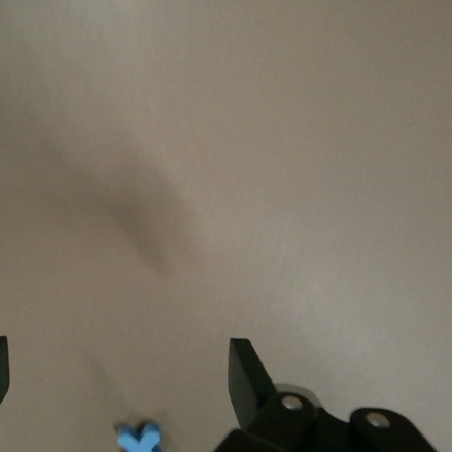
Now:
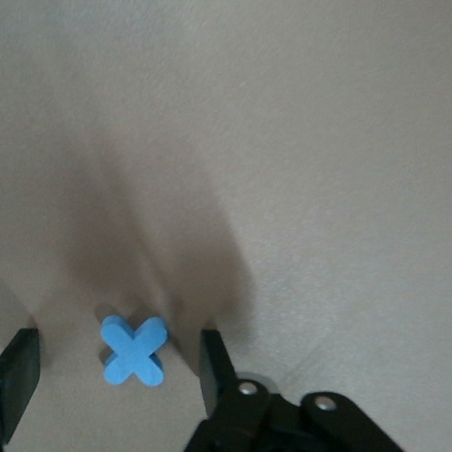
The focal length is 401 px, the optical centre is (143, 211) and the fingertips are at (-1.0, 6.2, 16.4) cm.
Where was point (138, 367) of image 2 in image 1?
out of view
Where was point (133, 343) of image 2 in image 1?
[139, 445]
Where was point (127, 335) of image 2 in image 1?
[135, 439]
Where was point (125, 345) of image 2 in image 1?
[135, 447]
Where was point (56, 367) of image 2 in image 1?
out of view
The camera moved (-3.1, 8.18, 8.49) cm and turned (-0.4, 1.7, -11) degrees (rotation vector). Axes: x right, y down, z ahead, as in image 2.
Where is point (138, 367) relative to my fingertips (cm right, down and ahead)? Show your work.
In image 1: out of view, so can't triangulate
Depth ~ 14.6 cm
Right of the camera = (x - centre x) * depth / focal length = (138 - 143) * 14.6 / 401 = -0.2 cm
Down from the camera = (y - centre y) * depth / focal length = (367 - 211) * 14.6 / 401 = 5.7 cm
From the fingertips = (right, down, depth) - fingertips = (-0.2, 5.7, 14.6) - (-1.0, 6.2, 16.4) = (0.8, -0.5, -1.8) cm
Between the fingers? yes
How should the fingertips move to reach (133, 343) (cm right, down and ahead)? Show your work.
In image 1: (139, 445)
Lens distortion: small
With the camera's turn undone = (139, 445) rotated by (0.4, -1.7, 11) degrees = (83, 436)
Disparity in y = 436 - 343 = 93 px
Pixels from centre = 436 - 211 = 225 px
Depth = (focal length * move down - pixels from centre * move ahead) / disparity = (401 * 8.18 - 225 * 8.49) / 93 = (3280.18 - 1910.25) / 93 = 1369.93 / 93 = 14.7 cm
Right of the camera = (x - centre x) * depth / focal length = (133 - 143) * 14.7 / 401 = -0.4 cm
Down from the camera = (y - centre y) * depth / focal length = (343 - 211) * 14.7 / 401 = 4.8 cm
From the fingertips = (right, down, depth) - fingertips = (-0.4, 4.8, 14.7) - (-1.0, 6.2, 16.4) = (0.6, -1.4, -1.7) cm
Between the fingers? maybe
